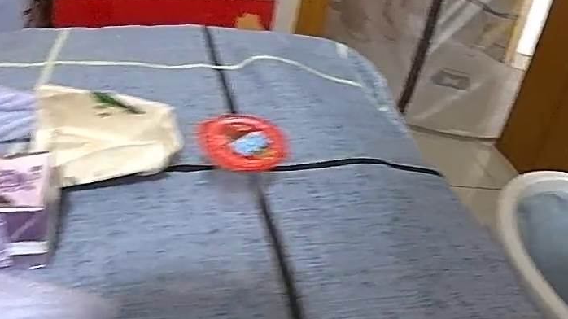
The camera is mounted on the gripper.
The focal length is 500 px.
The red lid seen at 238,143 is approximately 4.7 cm in width.
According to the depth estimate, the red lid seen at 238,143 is 26.0 cm from the camera.
